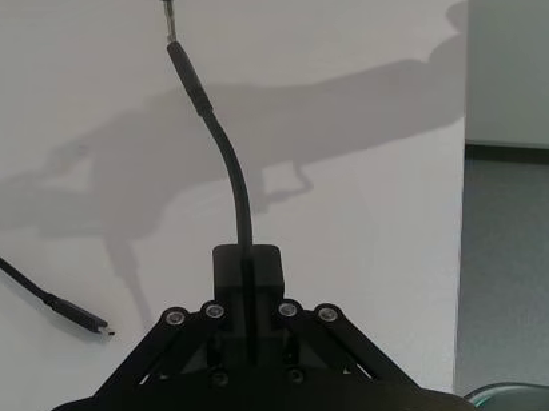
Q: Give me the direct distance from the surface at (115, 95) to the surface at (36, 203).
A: 11.4cm
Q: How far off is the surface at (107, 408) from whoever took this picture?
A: 10.6cm
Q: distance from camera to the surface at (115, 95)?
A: 39.0cm
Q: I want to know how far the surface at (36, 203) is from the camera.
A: 31.7cm
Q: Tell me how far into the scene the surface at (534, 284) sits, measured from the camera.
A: 128.4cm
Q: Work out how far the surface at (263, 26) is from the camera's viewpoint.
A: 43.9cm
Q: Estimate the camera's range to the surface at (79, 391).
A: 24.4cm
